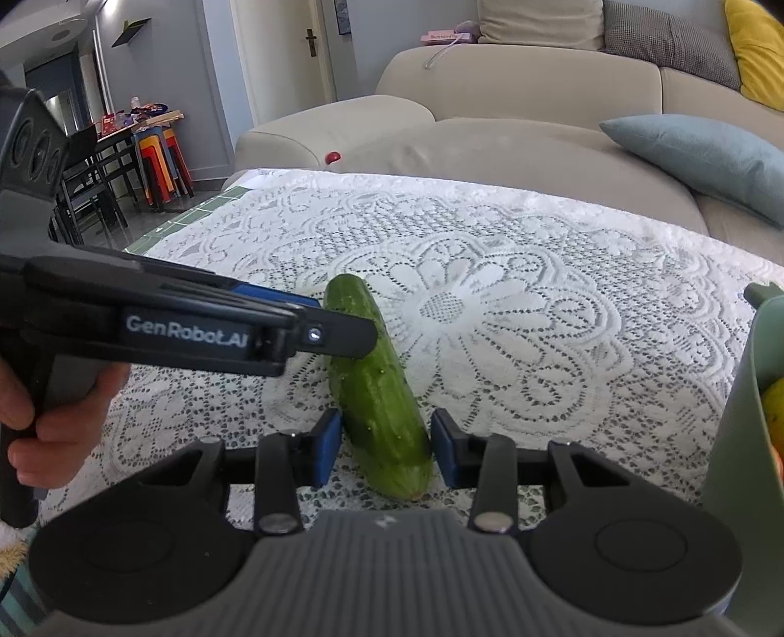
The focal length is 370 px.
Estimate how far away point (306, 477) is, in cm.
9.0
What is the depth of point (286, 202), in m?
0.49
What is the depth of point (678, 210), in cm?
39.6
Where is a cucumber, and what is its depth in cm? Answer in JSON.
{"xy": [382, 421], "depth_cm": 13.4}
